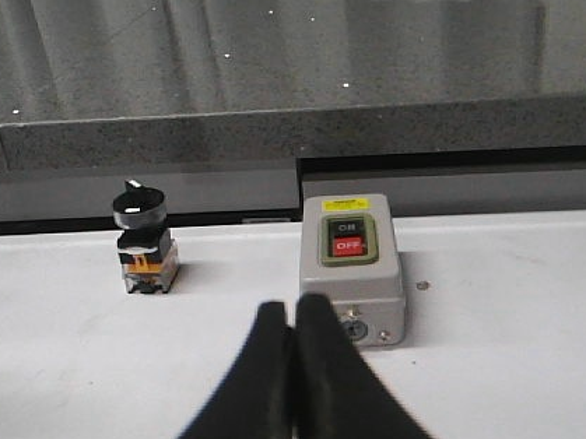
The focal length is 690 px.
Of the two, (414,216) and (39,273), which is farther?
(414,216)

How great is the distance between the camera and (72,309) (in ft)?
1.514

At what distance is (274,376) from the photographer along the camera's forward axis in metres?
0.088

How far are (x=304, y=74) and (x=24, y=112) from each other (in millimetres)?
224

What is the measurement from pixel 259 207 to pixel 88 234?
0.449 feet

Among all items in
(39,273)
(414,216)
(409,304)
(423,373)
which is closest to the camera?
(423,373)

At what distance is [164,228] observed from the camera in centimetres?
45.9

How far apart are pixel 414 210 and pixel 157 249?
0.203 meters

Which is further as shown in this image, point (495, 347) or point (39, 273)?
point (39, 273)

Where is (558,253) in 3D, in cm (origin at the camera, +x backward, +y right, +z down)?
(-47.3, 18.0, 2.3)

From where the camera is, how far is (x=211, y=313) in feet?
1.463

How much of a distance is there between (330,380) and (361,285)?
298 mm

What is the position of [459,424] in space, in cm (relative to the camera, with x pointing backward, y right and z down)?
(-35.1, 8.2, 10.0)

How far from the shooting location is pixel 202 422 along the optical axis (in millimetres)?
79

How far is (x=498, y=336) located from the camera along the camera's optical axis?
40.4 cm

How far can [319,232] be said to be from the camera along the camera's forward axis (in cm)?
42.5

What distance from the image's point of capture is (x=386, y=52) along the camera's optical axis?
0.606 metres

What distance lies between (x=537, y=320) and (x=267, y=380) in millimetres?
360

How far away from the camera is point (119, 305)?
460mm

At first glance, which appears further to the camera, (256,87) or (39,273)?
(256,87)

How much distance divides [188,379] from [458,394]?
14.7 cm

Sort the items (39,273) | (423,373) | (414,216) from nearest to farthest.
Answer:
1. (423,373)
2. (39,273)
3. (414,216)

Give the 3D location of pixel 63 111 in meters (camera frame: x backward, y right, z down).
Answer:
(-0.527, -0.177, -0.084)
